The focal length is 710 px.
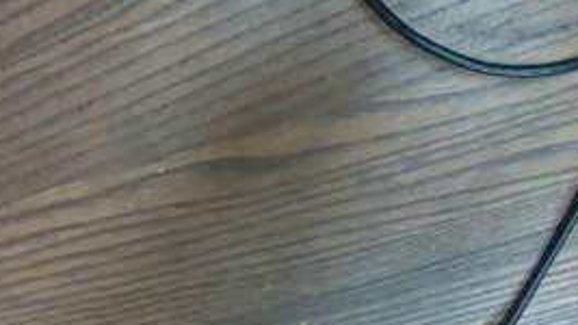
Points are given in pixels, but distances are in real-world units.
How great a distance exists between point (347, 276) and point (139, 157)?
0.322ft

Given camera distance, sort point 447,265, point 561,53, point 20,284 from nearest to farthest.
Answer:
point 561,53 → point 447,265 → point 20,284

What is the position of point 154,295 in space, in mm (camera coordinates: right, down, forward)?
(-55, 56, 309)

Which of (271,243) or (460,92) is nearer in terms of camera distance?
(460,92)

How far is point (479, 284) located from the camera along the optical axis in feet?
0.957

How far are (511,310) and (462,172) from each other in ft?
0.213

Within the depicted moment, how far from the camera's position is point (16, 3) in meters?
0.292

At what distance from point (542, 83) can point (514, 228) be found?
6.2 centimetres

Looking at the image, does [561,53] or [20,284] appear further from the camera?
[20,284]

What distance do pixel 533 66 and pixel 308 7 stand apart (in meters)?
0.092

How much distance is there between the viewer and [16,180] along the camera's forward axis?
0.306m

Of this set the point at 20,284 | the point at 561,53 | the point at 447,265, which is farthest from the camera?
the point at 20,284

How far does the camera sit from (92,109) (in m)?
0.297

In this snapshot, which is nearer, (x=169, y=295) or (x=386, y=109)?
(x=386, y=109)

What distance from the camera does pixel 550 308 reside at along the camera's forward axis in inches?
11.42

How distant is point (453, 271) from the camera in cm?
29.2

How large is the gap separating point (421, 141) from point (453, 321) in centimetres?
8.0

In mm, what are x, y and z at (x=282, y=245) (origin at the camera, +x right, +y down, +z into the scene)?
(-1, 35, 298)

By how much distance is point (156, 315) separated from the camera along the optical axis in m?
0.310

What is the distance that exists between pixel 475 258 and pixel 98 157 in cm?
16.0

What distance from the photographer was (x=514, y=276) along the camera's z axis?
0.289m

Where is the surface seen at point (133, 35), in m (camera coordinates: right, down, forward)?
(-0.059, -0.050, 0.289)

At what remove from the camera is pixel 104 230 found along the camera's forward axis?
306mm
